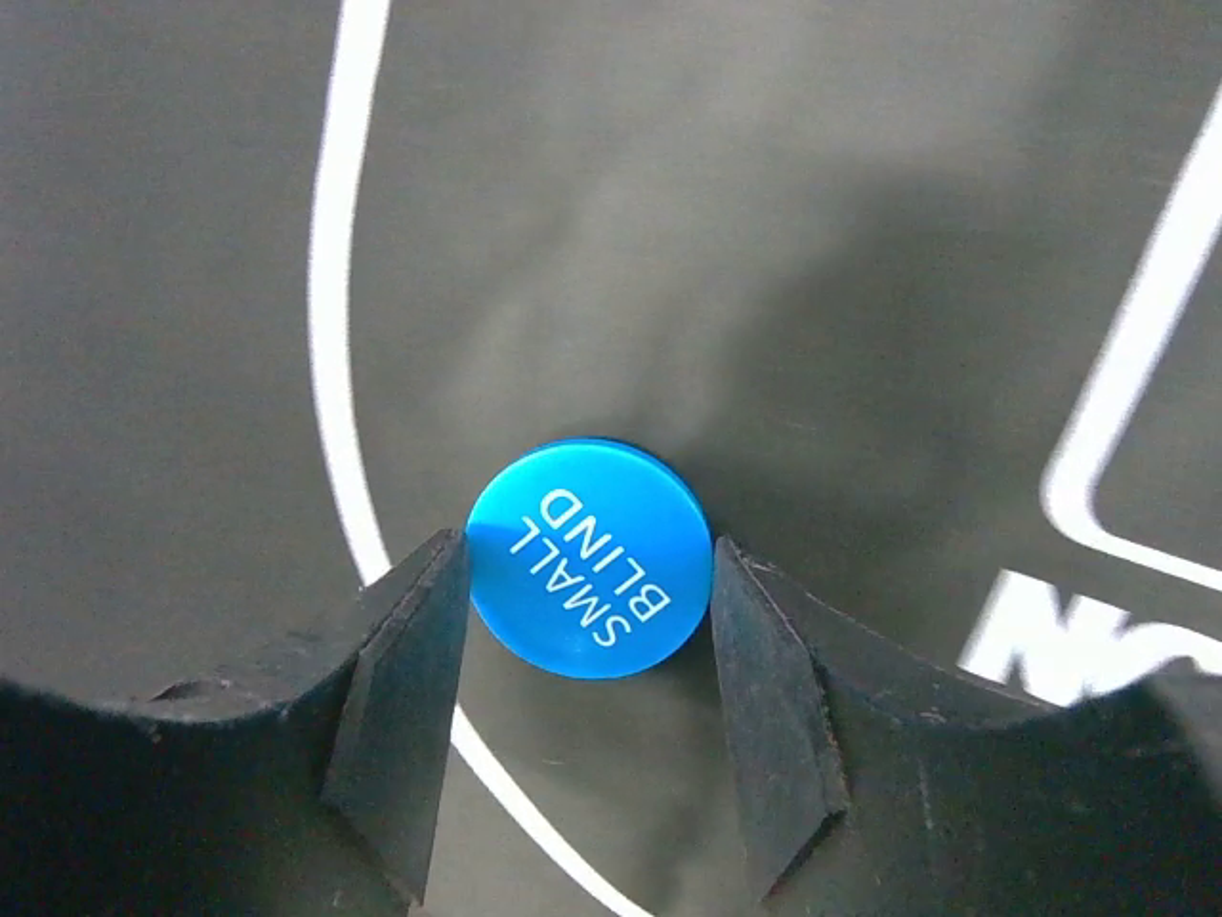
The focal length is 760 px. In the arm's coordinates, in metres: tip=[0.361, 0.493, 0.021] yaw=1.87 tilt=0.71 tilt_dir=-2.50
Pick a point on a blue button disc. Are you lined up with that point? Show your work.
Blue button disc: at (587, 535)
Going straight down, the gripper lands at: (592, 550)
Offset right in the image: about 0.000 m
Offset up in the image: about 0.003 m
Image right, in the arm's axes = (cos(yaw), sin(yaw)) = (cos(1.87), sin(1.87)) = (-0.295, 0.956)
Image up, in the arm's axes = (-sin(yaw), cos(yaw)) = (-0.956, -0.295)
Move = offset right * image right + offset up * image up = 0.000 * (-0.295, 0.956) + 0.003 * (-0.956, -0.295) = (-0.003, -0.001) m
New position = tip + move = (0.361, 0.493) + (-0.003, -0.001) = (0.358, 0.492) m
Length of the move = sqrt((-0.003)^2 + (-0.001)^2) = 0.003 m
Lined up (within 0.02 m)? 0.003 < 0.02, so yes
